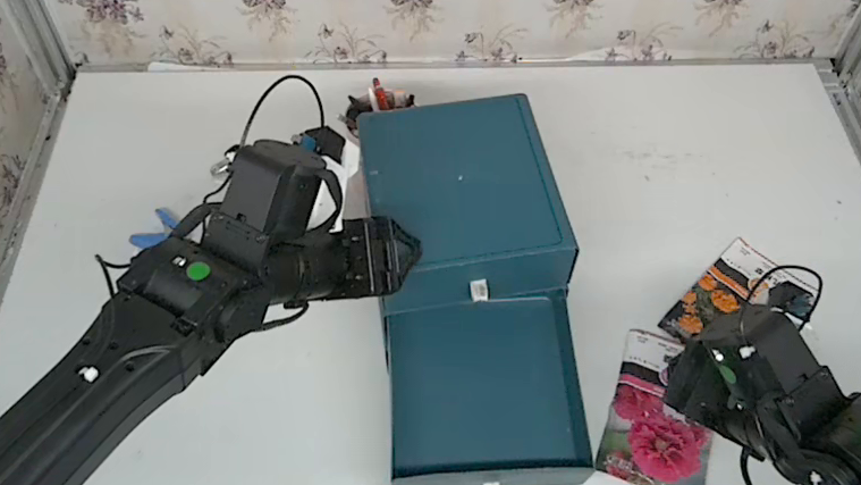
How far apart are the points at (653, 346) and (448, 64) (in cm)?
52.7
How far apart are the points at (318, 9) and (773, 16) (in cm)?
66.6
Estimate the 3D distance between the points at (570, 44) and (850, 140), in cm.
41.4
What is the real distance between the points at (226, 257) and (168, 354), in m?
0.10
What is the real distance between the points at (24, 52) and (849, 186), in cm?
115.3
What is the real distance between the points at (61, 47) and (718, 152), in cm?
94.8
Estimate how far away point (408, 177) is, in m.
0.82
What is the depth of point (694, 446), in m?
0.87
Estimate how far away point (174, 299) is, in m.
0.53
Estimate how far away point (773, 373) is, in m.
0.60
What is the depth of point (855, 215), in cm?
108.3
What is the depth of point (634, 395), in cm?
90.2
